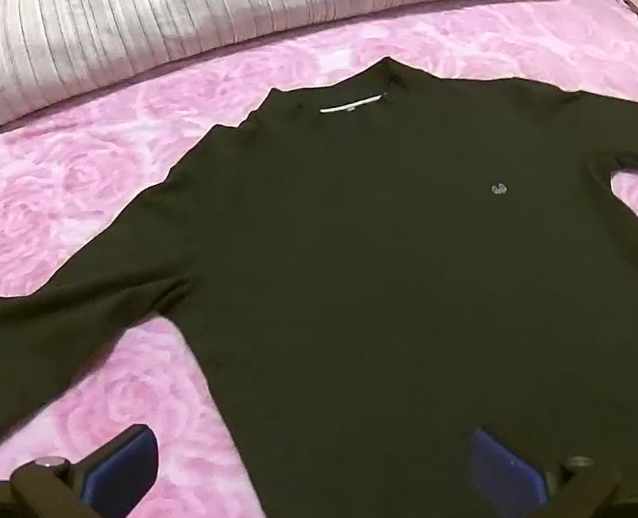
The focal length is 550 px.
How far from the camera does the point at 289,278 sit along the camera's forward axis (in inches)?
20.27

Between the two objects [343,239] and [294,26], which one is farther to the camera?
[294,26]

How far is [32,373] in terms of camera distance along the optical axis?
0.451m

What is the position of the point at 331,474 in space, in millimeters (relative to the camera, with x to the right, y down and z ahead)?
(9, 164, 405)

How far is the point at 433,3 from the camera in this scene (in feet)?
2.694

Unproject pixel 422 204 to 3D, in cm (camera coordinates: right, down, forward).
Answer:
(10.7, -5.8, 57.0)

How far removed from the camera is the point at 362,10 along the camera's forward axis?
2.509 ft

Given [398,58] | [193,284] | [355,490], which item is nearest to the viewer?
[355,490]

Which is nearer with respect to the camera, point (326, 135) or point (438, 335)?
point (438, 335)

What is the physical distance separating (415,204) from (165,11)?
0.407 meters

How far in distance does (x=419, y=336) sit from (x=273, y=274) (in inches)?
5.74

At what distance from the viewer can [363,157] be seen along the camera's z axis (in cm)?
61.1

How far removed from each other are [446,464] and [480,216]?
265mm

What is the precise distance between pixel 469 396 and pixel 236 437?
0.195 metres

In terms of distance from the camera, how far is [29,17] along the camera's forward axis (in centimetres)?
61.1

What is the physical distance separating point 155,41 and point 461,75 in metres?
0.407

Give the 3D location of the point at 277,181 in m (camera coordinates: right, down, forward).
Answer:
(-0.044, -0.083, 0.586)

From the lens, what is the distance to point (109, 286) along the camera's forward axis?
503 millimetres

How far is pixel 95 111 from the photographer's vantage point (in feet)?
2.163

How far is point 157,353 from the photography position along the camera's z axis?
1.540 ft

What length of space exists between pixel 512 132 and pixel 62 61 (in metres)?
0.569

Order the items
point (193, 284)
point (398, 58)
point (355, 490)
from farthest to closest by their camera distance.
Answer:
point (398, 58) → point (193, 284) → point (355, 490)

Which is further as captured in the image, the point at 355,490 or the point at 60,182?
the point at 60,182
